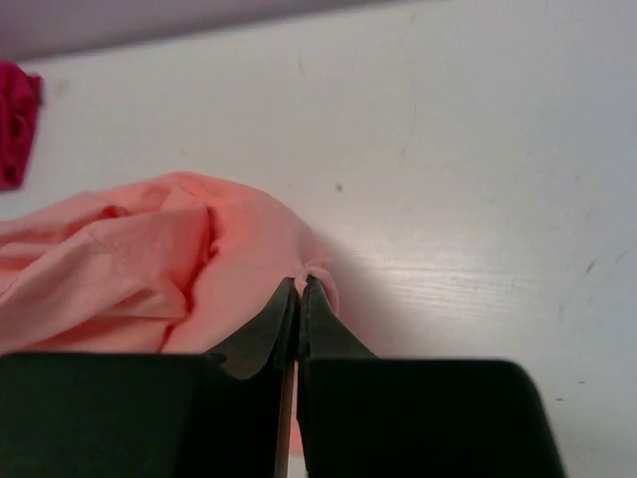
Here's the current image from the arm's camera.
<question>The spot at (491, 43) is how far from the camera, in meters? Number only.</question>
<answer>0.390</answer>
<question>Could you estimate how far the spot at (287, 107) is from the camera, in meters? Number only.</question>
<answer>0.446</answer>
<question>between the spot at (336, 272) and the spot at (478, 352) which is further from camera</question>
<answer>spot at (336, 272)</answer>
